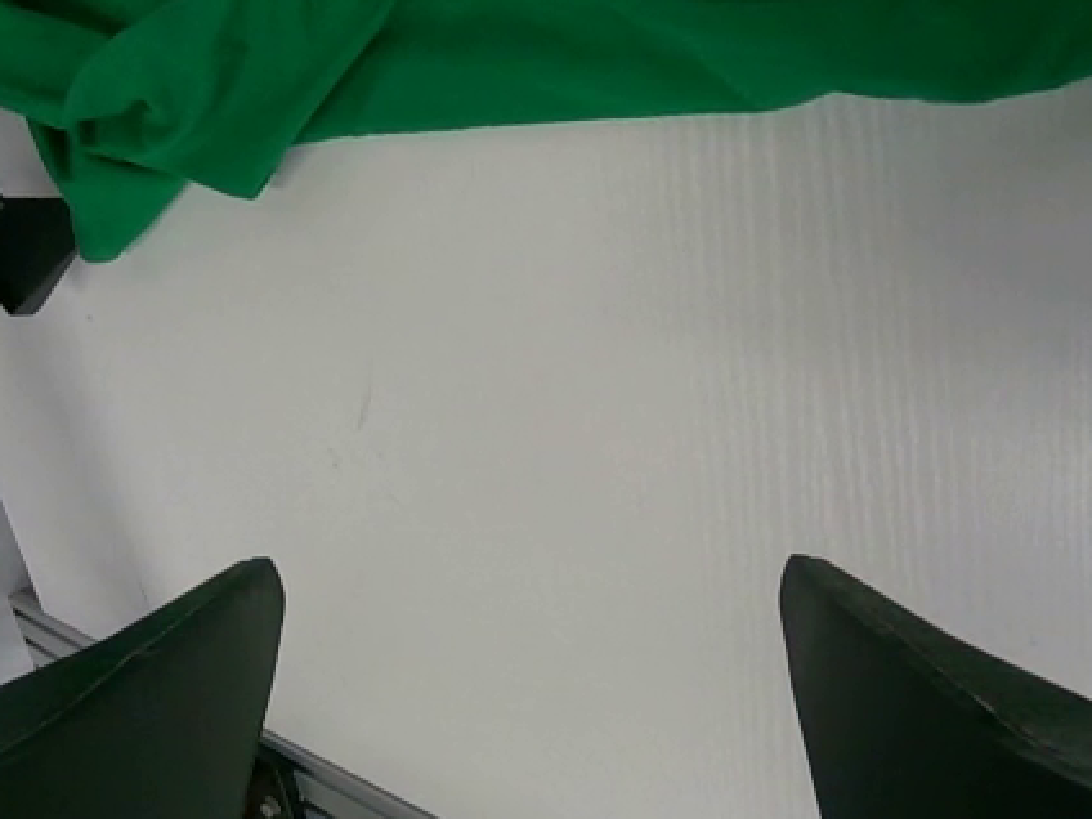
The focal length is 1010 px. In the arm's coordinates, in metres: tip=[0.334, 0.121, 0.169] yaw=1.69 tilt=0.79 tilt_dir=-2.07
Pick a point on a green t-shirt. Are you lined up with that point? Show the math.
Green t-shirt: at (186, 1)
Where the gripper would land if it went straight down: (929, 316)
Offset right in the picture ≈ -0.257 m
Offset up in the picture ≈ 0.075 m
Picture right, in the arm's axes = (cos(yaw), sin(yaw)) = (cos(1.69), sin(1.69)) = (-0.119, 0.993)
Picture up, in the arm's axes = (-sin(yaw), cos(yaw)) = (-0.993, -0.119)
Move = offset right × picture right + offset up × picture up = -0.257 × (-0.119, 0.993) + 0.075 × (-0.993, -0.119) = (-0.044, -0.264) m
Target = tip + move = (0.334, 0.121) + (-0.044, -0.264) = (0.290, -0.143) m
Distance to move = √((-0.044)² + (-0.264)²) = 0.268 m
Lined up (within 0.02 m)? 0.268 ≥ 0.02, so no
